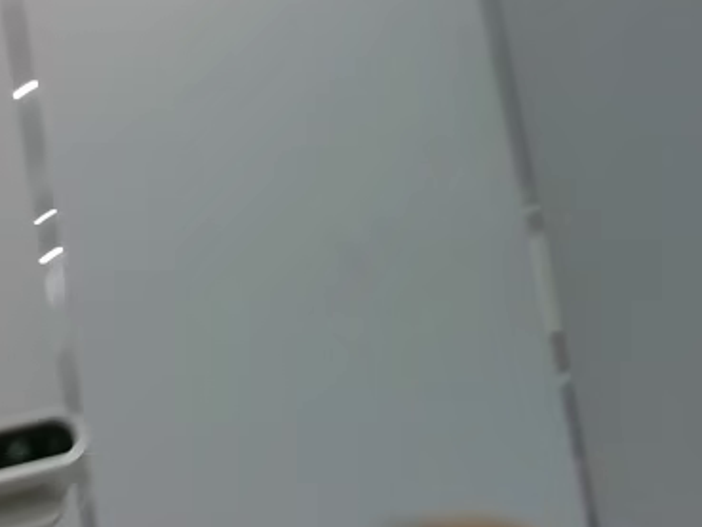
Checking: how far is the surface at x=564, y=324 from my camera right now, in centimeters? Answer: 96.4
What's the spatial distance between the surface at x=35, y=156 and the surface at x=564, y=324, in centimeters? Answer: 44.2
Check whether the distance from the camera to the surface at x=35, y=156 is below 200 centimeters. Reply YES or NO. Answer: YES.
